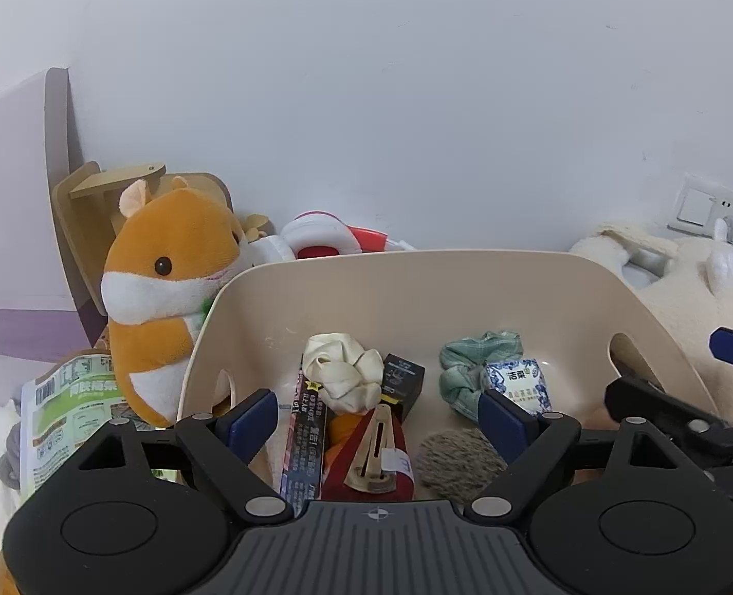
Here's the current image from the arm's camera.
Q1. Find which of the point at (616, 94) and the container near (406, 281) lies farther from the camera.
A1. The point at (616, 94) is deeper.

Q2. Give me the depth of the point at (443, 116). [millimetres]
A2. Roughly 354mm from the viewpoint.

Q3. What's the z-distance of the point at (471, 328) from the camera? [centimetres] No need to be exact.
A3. It's 31cm away.

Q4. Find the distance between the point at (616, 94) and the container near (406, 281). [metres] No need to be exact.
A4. Around 0.34m, point to point.

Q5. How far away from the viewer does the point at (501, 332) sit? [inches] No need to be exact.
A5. Estimated at 12in.

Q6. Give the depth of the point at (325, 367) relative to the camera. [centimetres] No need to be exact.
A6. I'd say 23cm.

